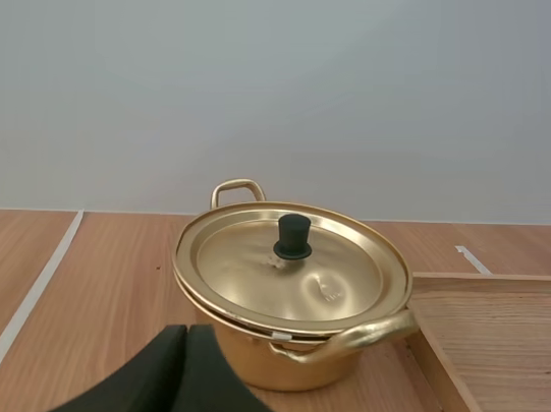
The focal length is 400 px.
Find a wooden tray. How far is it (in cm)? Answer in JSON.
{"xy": [482, 346], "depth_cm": 30.8}
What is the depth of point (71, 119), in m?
0.425
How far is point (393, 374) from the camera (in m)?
0.291
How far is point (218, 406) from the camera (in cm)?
7.1
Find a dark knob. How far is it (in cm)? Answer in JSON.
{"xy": [291, 246], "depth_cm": 27.7}
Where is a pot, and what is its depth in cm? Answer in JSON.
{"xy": [298, 285], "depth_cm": 25.7}
